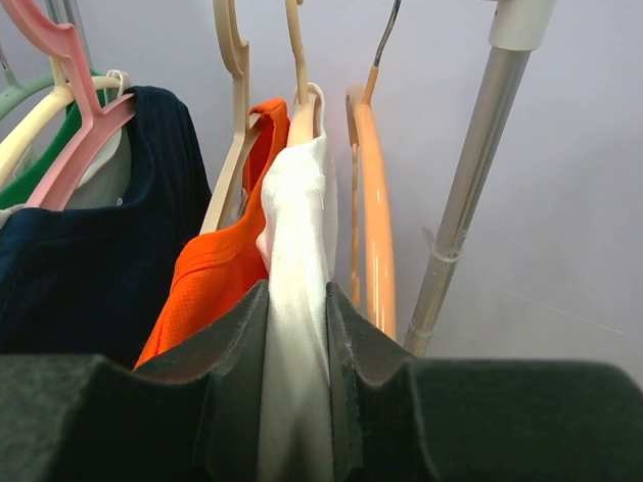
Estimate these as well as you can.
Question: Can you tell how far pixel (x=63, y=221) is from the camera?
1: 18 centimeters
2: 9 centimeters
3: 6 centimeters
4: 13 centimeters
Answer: 1

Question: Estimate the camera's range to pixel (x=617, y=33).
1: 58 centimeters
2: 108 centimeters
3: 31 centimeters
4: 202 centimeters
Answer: 3

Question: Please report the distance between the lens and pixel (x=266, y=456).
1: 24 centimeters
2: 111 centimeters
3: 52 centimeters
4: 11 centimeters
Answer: 4

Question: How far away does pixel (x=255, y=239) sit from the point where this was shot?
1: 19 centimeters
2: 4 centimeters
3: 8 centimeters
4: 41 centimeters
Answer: 1

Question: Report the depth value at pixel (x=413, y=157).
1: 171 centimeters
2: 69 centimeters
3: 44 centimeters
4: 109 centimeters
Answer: 3

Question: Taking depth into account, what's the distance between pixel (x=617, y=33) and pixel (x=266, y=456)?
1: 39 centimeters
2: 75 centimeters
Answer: 1

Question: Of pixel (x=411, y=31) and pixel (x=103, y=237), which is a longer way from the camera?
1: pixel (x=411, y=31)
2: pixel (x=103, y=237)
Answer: 1

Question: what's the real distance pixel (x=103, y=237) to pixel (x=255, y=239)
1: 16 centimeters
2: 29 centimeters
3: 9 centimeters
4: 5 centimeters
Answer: 3

